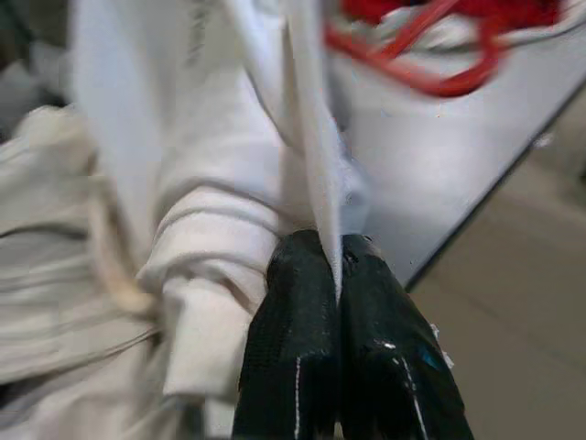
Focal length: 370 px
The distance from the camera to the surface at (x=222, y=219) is 10.5 cm.
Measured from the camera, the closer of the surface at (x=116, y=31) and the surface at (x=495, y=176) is the surface at (x=116, y=31).
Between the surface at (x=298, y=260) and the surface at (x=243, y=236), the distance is 3.1 cm.
